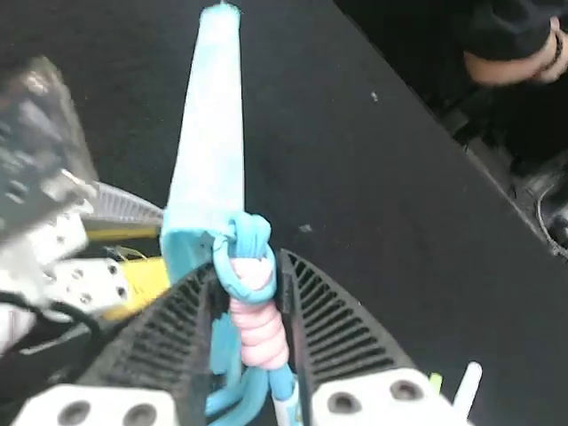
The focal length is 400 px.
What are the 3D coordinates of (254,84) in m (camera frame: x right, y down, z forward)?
(-0.025, -0.125, 0.404)

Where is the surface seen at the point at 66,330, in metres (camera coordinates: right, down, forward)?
(-0.089, 0.051, 0.168)

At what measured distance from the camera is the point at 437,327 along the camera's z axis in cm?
34.8

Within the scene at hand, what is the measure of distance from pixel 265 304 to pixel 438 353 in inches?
10.46

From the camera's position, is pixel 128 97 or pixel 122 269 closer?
pixel 122 269

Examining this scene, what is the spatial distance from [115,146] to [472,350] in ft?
1.14

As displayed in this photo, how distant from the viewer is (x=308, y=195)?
36.6 centimetres

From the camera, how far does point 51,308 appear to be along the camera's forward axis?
159mm

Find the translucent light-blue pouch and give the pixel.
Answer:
(213,133)

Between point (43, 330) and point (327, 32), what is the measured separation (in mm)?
430

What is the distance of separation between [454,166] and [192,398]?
0.42 m

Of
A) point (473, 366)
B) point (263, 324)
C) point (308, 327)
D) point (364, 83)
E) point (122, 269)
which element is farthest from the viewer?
point (364, 83)

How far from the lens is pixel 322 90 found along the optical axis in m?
0.43

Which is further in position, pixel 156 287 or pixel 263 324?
pixel 156 287

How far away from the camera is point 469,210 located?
1.375 ft

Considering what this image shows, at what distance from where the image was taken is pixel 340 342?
0.09 metres

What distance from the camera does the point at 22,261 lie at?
160 mm

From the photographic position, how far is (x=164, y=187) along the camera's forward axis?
32.5cm
